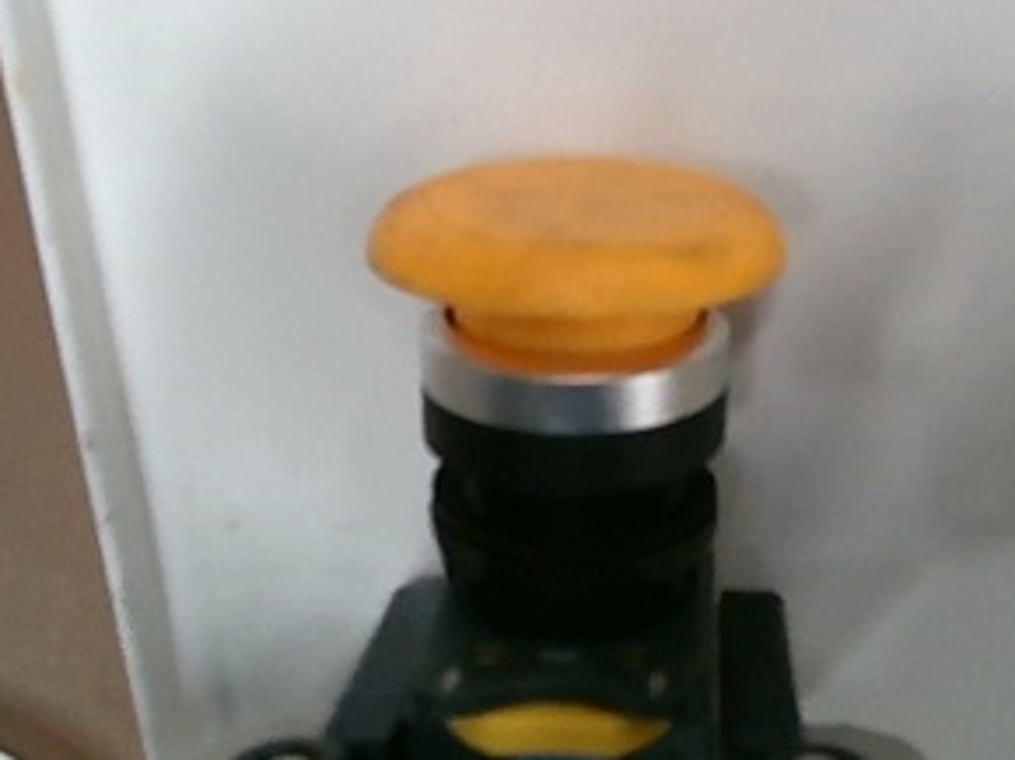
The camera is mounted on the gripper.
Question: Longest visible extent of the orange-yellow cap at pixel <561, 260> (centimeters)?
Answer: 4 cm end to end.

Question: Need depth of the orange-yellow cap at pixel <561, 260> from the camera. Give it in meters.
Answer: It's 0.13 m away.

